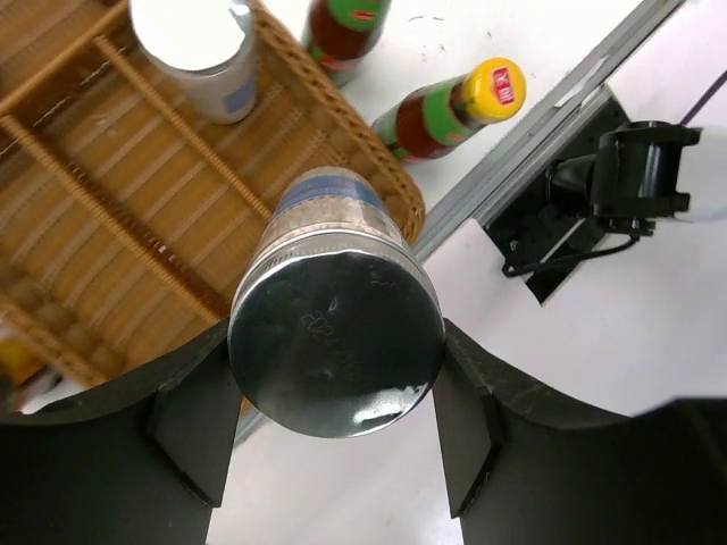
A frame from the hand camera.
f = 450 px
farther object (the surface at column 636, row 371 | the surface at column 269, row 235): the surface at column 636, row 371
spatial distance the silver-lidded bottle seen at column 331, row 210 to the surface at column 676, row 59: 0.538 metres
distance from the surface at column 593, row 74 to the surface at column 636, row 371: 0.341 metres
